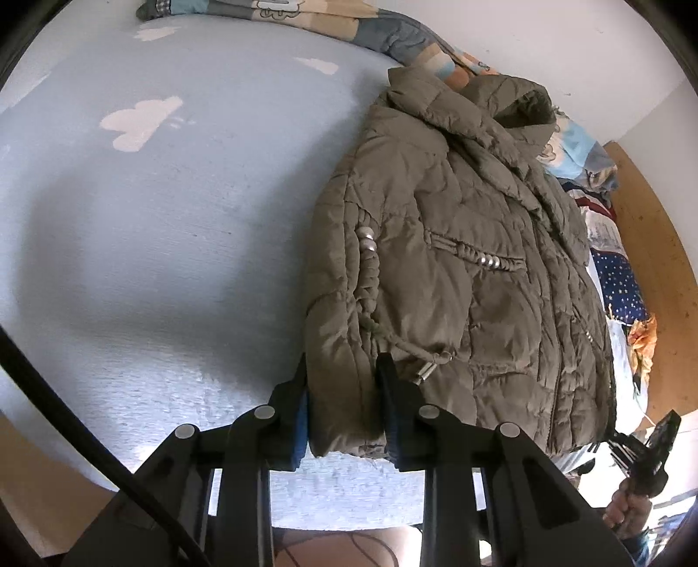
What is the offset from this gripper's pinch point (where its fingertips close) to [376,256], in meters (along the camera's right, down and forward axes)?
(0.015, -0.053, 0.009)

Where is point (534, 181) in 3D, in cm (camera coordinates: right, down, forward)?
(24.3, -14.2, 26.7)

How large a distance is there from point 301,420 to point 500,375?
0.498 feet

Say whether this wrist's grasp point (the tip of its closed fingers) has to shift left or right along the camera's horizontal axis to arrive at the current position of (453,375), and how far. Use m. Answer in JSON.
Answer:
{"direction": "right", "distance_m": 0.064}

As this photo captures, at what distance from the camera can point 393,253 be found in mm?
158

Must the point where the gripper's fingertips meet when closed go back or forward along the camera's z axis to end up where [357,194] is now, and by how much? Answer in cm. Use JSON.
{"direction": "forward", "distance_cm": 3.0}

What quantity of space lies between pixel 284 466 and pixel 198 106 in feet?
0.964

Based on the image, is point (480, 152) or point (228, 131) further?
point (480, 152)

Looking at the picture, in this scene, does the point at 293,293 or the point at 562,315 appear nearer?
the point at 293,293

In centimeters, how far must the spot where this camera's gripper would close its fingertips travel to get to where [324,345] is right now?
3.0

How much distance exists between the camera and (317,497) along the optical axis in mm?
119

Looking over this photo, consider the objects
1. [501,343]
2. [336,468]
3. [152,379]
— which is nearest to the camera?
[152,379]

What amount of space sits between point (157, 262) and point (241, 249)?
5.5cm

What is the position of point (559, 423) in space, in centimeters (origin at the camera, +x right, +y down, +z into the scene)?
(21.3, 13.3, 18.1)

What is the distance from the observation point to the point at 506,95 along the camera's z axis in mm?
378

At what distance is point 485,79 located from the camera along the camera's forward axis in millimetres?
370

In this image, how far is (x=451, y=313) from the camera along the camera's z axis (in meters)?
0.162

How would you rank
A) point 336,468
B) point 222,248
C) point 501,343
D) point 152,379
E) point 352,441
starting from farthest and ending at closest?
point 501,343
point 222,248
point 336,468
point 152,379
point 352,441

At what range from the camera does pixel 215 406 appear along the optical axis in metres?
0.119

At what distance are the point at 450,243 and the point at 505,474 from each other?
169mm

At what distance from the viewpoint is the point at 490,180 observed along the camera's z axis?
0.829 feet

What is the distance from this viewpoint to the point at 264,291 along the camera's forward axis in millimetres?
153

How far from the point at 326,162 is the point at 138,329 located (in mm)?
194

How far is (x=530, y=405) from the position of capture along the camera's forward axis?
166mm

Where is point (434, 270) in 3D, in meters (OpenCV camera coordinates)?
(0.056, -0.013, 0.169)

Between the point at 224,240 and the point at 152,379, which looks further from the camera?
the point at 224,240

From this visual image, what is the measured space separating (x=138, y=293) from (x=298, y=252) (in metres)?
0.106
